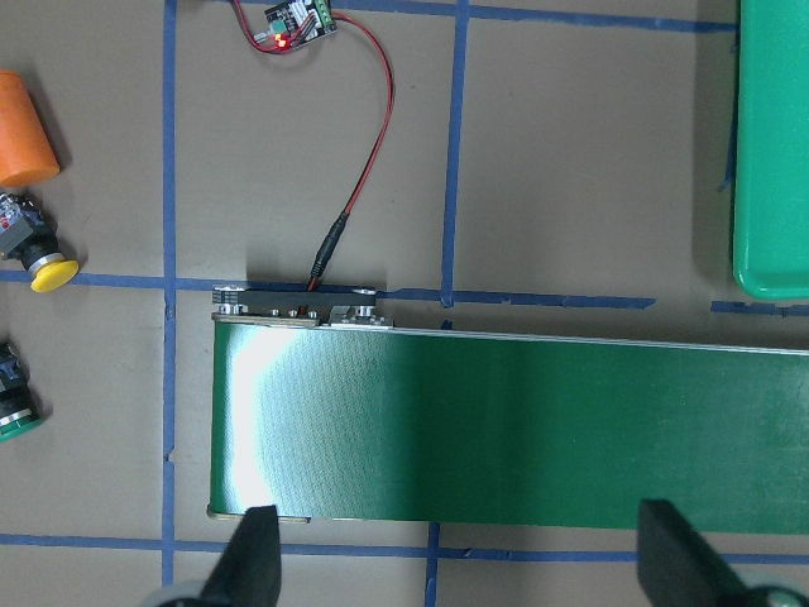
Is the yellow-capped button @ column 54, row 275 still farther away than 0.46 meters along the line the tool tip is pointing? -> No.
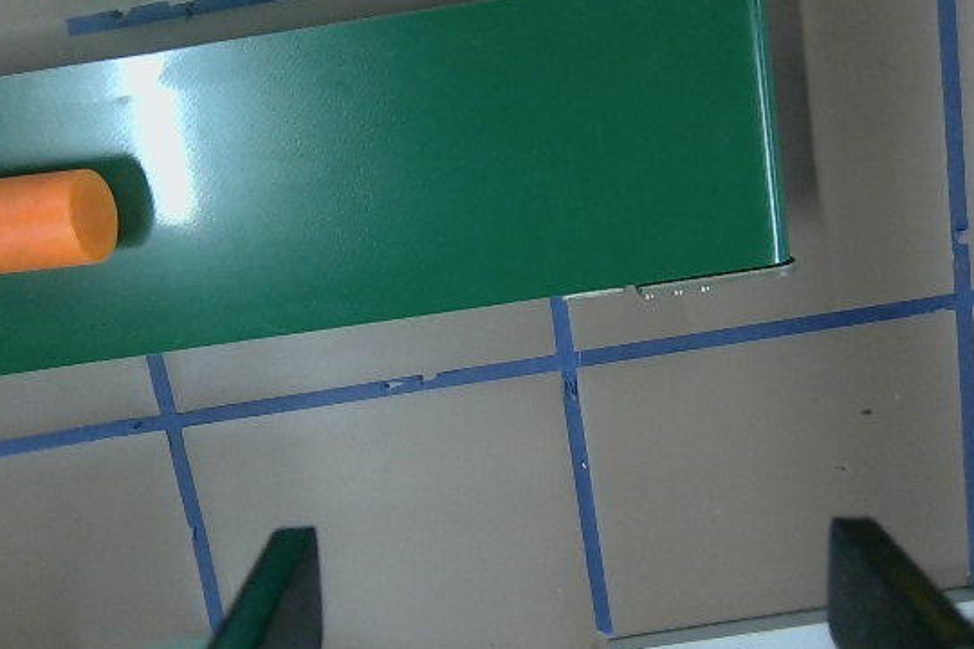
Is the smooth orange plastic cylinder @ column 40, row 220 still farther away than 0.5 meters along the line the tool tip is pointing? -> No.
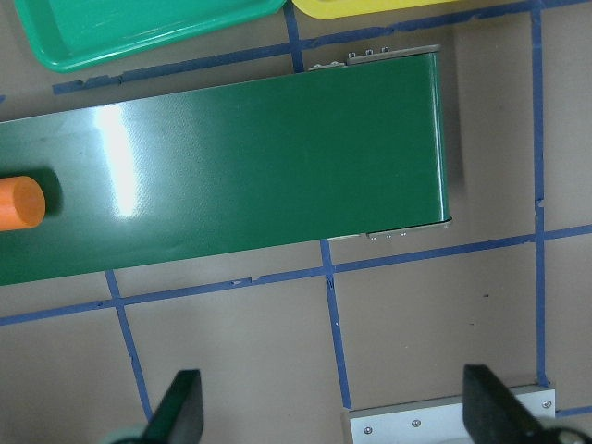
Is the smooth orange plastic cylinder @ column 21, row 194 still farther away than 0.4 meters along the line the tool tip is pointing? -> No.
